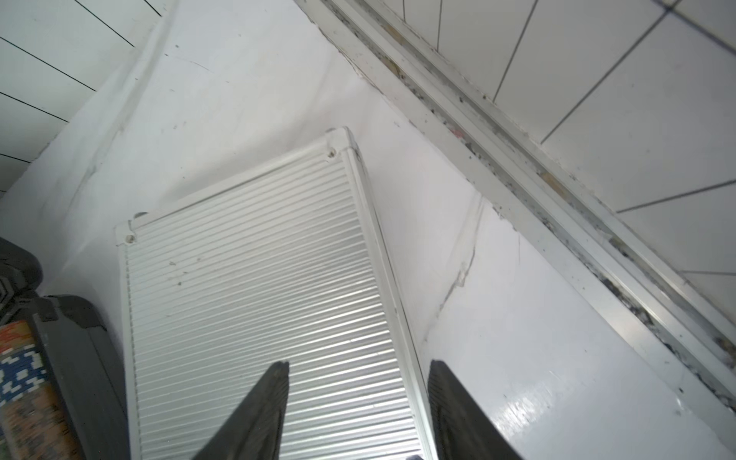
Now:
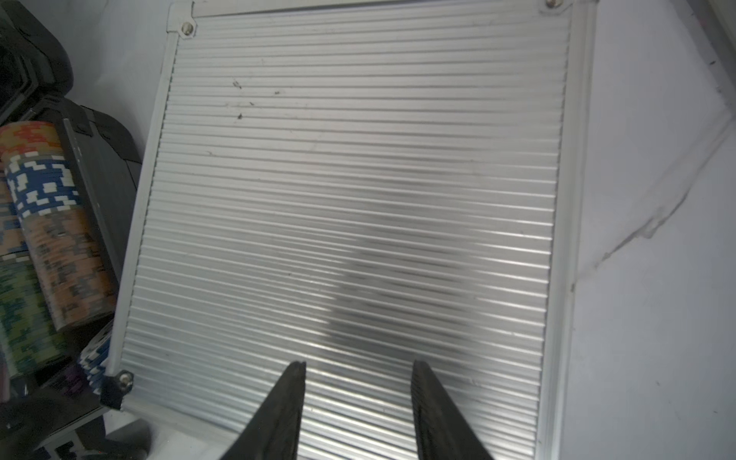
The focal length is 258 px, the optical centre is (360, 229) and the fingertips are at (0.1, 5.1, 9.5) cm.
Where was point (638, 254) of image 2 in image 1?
[460, 300]
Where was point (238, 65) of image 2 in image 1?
[169, 250]
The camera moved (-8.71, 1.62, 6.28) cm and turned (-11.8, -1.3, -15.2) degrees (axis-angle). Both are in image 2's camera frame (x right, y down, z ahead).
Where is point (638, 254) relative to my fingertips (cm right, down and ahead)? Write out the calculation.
Match in image 1: (460, 300)
Lens distortion: small
With the camera's turn undone = (460, 300) rotated by (11.8, 1.3, 15.2) degrees = (448, 269)
Disparity in x = 448 - 638 = -190 px
Pixels from centre = 448 - 360 = 88 px
Depth = (focal length * move right - pixels from centre * move ahead) / disparity = (258 * (-8.71) - 88 * 6.28) / (-190) = (-2247.18 - 552.64) / (-190) = -2799.82 / (-190) = 14.7 cm
Right of the camera = (x - centre x) * depth / focal length = (638 - 360) * 14.7 / 258 = 15.8 cm
Down from the camera = (y - centre y) * depth / focal length = (254 - 229) * 14.7 / 258 = 1.4 cm
Offset = (right, down, depth) - fingertips = (15.8, 1.4, 14.7) - (0.1, 5.1, 9.5) = (15.7, -3.7, 5.2) cm
Between the fingers? no
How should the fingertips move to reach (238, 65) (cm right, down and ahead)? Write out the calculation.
Match in image 1: (169, 250)
Lens distortion: small, but non-square pixels can throw off triangulation
Depth by eye ~ 13.8 cm
Right of the camera ~ -6.5 cm
Down from the camera ~ -8.2 cm
Offset = (right, down, depth) - fingertips = (-6.5, -8.2, 13.8) - (0.1, 5.1, 9.5) = (-6.6, -13.3, 4.3) cm
Between the fingers? no
